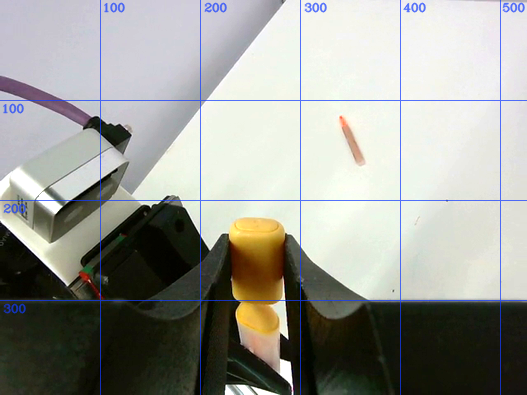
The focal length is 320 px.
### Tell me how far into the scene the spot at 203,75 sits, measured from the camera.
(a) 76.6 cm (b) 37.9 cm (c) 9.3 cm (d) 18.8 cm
a

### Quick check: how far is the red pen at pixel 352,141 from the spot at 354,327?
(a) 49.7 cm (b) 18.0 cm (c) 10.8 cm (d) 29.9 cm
a

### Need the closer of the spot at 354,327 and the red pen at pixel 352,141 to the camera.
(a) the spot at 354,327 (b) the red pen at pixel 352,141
a

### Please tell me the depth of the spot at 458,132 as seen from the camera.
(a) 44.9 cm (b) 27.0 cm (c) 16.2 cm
a

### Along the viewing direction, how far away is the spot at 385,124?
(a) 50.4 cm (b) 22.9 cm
a

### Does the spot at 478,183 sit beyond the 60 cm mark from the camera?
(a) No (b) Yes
a

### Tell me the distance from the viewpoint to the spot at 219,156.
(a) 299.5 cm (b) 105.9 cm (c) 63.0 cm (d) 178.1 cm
c

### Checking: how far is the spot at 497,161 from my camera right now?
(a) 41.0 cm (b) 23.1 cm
a

